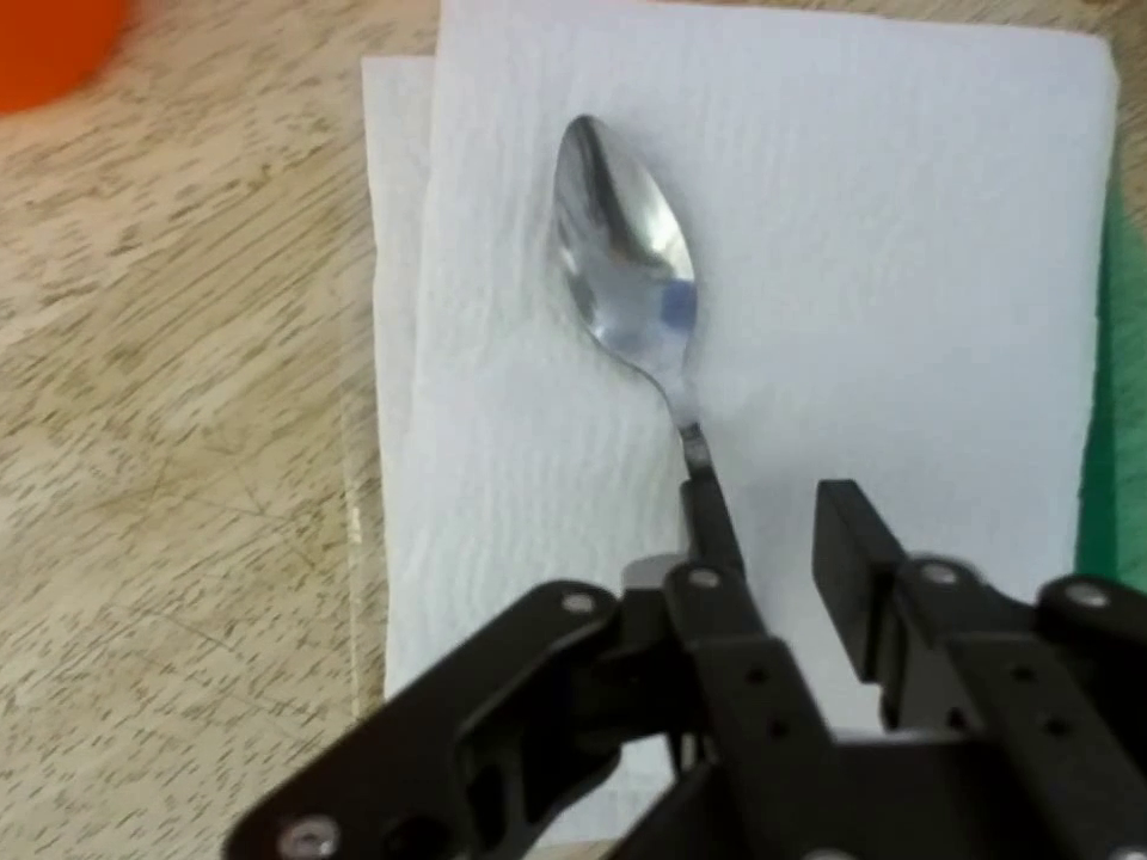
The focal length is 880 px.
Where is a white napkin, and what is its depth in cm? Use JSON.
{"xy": [876, 151], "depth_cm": 18.8}
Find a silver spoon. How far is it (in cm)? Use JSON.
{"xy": [621, 243], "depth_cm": 18.1}
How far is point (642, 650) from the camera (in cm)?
11.9
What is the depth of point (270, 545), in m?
0.188
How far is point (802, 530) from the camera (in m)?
0.186
